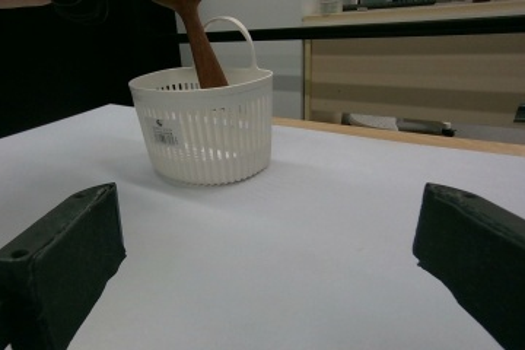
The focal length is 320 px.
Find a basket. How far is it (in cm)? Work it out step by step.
Location: (206, 126)
Edges: (141, 123), (271, 87)
Span in the image = √((271 − 141)² + (123 − 87)²) = 135 px
Real span ≈ 13.8 cm
Distance from the camera = focal length × real span / span in the image = 320 × 13.8 / 135 = 32.7 cm
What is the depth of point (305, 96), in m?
1.530
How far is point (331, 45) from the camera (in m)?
1.371
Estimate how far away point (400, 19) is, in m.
1.146
